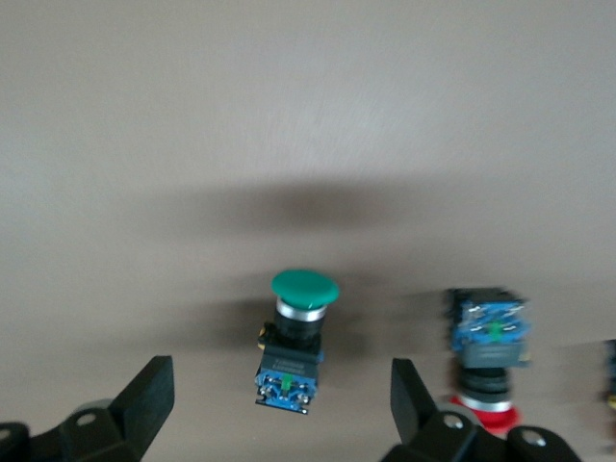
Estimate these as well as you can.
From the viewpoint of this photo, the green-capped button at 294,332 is 21.4 cm away.
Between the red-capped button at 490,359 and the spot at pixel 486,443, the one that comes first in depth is the spot at pixel 486,443.
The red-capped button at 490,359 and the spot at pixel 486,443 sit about 11.9 cm from each other.
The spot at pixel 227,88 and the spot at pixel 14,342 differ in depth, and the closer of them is the spot at pixel 227,88.
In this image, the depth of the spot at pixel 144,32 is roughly 21.5 cm.
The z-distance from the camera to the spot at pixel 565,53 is 20.5 cm.
